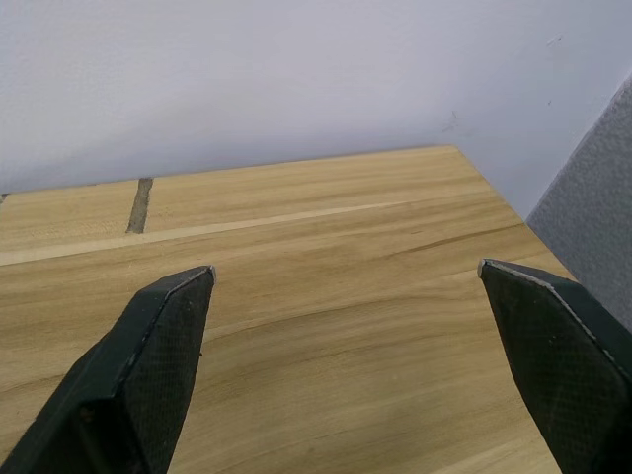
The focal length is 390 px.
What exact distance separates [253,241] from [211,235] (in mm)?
23

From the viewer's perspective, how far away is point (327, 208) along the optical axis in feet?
0.788

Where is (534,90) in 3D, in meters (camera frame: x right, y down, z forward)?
(0.211, -0.140, 0.363)

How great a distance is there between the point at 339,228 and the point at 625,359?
0.173 metres

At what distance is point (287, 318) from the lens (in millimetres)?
178

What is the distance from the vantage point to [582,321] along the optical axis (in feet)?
0.217

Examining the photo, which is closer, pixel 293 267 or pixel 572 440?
pixel 572 440

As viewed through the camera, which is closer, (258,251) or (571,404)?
(571,404)

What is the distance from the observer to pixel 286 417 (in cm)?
14.7

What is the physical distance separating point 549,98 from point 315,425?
1.280 ft

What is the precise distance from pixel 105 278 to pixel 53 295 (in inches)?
0.85

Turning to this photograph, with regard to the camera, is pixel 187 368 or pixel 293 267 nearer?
pixel 187 368

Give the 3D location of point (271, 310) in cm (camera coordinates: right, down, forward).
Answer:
(-2.0, 3.4, 18.0)

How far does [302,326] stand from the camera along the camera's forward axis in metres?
0.176

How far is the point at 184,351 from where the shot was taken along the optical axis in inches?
3.12

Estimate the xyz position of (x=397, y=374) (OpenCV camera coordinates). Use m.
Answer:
(0.035, 0.058, 0.162)

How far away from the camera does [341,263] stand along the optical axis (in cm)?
20.6

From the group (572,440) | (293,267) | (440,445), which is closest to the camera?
(572,440)

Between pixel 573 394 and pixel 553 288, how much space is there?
1.9 centimetres

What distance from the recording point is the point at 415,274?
0.206 metres

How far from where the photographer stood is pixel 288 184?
0.845ft

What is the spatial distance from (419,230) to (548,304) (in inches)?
6.33

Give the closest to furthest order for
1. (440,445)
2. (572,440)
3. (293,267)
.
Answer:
1. (572,440)
2. (440,445)
3. (293,267)
